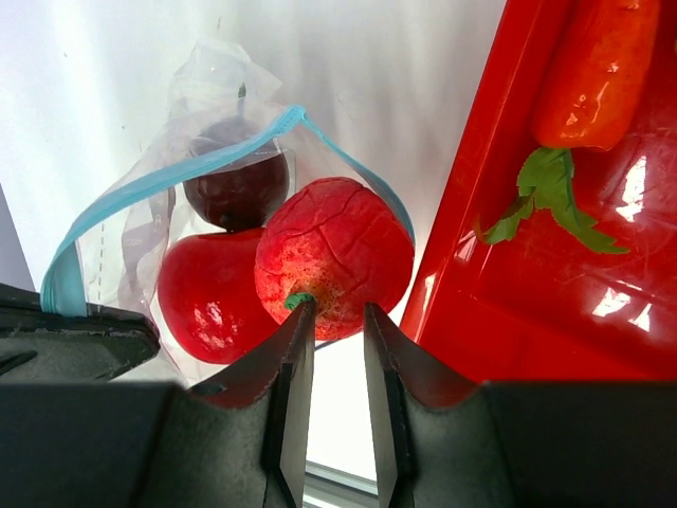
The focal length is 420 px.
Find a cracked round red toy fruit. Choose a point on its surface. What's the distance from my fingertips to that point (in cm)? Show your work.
Where the fingertips would meet: at (337, 312), depth ~ 14.9 cm
Cracked round red toy fruit: at (334, 246), depth ~ 14.4 cm
Forward = object depth - fingertip depth = 14.4 - 14.9 = -0.5 cm
Right of the fingertips ~ -0.1 cm
Down from the fingertips ~ -2.4 cm
Distance = sqrt(forward**2 + right**2 + down**2) = sqrt((-0.5)**2 + (-0.1)**2 + (-2.4)**2) = 2.5 cm
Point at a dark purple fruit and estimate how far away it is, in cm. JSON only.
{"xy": [236, 200], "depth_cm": 20.9}
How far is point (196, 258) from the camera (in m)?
0.186
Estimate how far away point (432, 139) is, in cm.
25.7
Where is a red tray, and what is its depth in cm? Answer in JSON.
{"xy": [527, 307], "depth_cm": 25.2}
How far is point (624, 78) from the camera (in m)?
0.168
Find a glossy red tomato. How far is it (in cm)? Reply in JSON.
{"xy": [217, 318], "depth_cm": 17.8}
